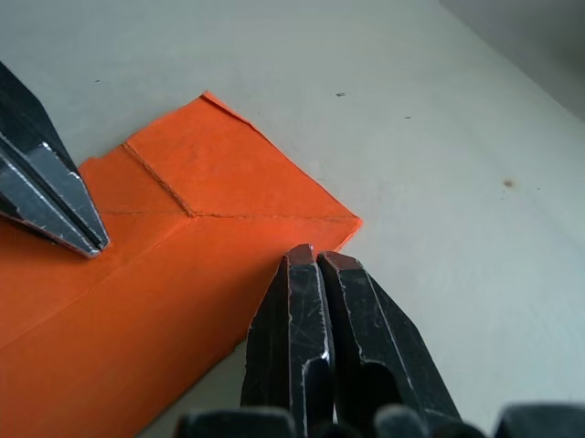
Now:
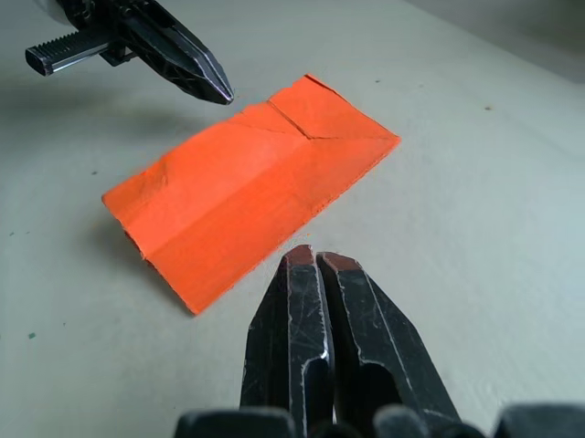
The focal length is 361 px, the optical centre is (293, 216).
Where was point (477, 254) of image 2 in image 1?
out of view
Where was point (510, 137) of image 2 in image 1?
[539, 251]
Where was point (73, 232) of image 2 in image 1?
out of view
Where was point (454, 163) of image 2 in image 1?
[445, 300]
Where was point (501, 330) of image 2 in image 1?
out of view
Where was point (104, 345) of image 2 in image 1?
out of view
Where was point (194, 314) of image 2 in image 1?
out of view
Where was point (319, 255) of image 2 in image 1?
on the gripper
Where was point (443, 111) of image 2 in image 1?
[434, 177]
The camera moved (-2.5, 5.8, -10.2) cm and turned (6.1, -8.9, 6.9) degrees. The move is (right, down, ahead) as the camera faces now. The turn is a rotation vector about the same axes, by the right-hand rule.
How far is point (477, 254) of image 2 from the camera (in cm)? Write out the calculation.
Match in image 1: out of view, so can't triangulate
Depth by eye ≈ 15.9 cm
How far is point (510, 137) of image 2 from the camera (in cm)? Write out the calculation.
Match in image 1: (539, 251)
Lens distortion: small
With the camera's turn undone = (539, 251) rotated by (-6.1, 8.9, -6.9) degrees = (641, 260)
Disparity in x = 641 − 510 = 131 px
Pixels from centre = 641 − 293 = 348 px
Depth = (focal length × move right − pixels from centre × move ahead) / disparity = (361 × (-2.5) − 348 × (-10.2)) / 131 = (-902.5 − (-3549.6)) / 131 = 2647.1 / 131 = 20.2 cm
